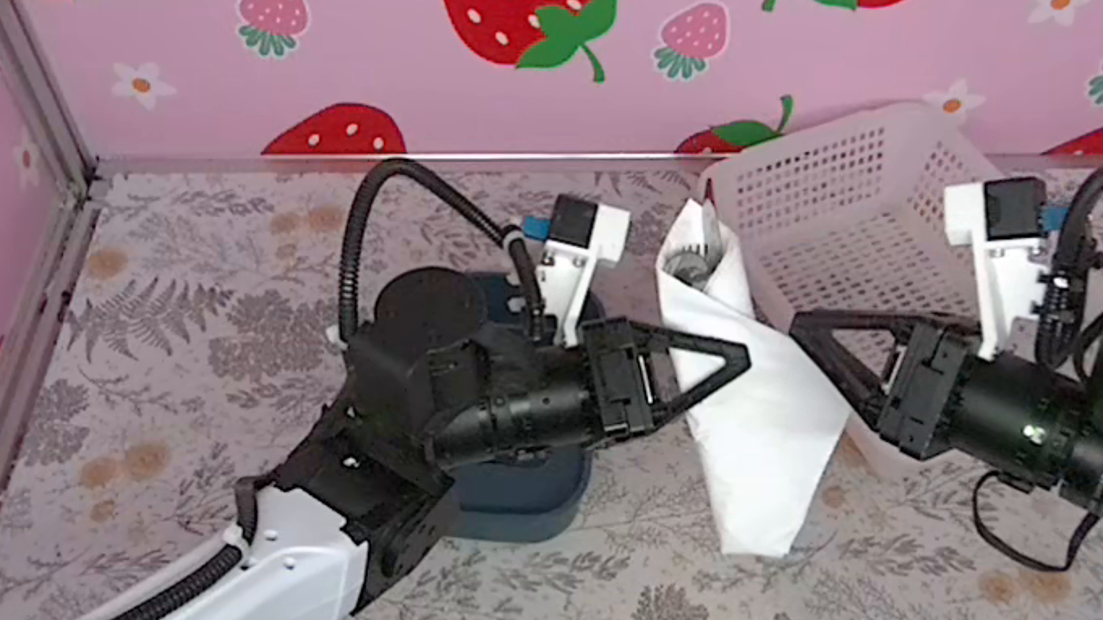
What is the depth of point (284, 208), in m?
1.212
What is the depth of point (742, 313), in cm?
70.0
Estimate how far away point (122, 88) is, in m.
1.207
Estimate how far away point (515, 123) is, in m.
1.252
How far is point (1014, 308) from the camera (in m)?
0.603
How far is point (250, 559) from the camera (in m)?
0.545
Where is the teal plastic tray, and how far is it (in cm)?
(525, 497), 92.1 cm
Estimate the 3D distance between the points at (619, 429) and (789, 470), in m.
0.116
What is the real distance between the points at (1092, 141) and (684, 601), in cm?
70.1
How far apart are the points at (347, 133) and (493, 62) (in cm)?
18.8
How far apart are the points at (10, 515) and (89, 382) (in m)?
0.136
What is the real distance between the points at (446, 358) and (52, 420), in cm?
61.2
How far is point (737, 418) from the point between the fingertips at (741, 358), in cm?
3.6
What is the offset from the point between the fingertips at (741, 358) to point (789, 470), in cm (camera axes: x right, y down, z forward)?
2.6, 6.4, -1.8
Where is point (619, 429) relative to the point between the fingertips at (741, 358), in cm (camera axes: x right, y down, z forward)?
-7.5, 3.4, -6.7
